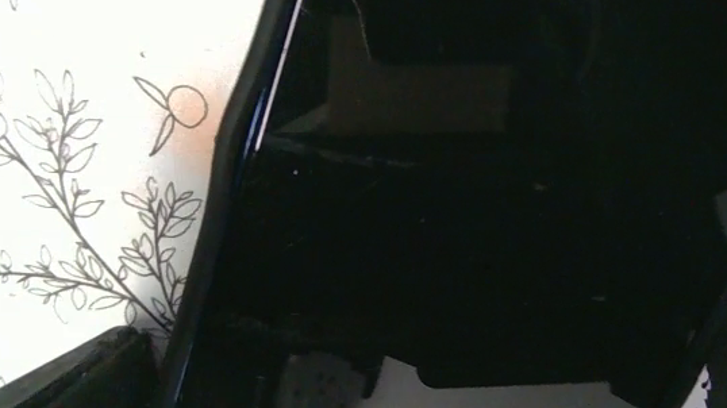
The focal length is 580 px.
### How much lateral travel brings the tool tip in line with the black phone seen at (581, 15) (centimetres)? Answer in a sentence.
I need to move sideways to line up with the black phone seen at (581, 15), and the move is 2.0 centimetres to the right.

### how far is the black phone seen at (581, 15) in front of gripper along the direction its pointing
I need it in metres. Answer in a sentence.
The gripper's remaining advance to be level with the black phone seen at (581, 15) is 0.009 metres.

